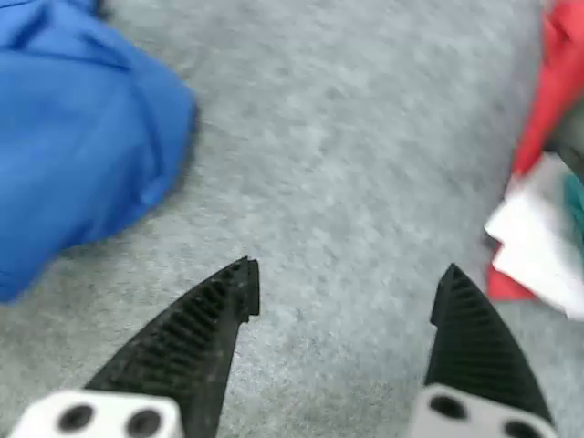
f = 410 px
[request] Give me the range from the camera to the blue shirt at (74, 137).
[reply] around 207 mm
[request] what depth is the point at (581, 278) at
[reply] around 231 mm
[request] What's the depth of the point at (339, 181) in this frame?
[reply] around 249 mm
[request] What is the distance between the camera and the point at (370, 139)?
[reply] around 243 mm
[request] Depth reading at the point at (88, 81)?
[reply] around 212 mm
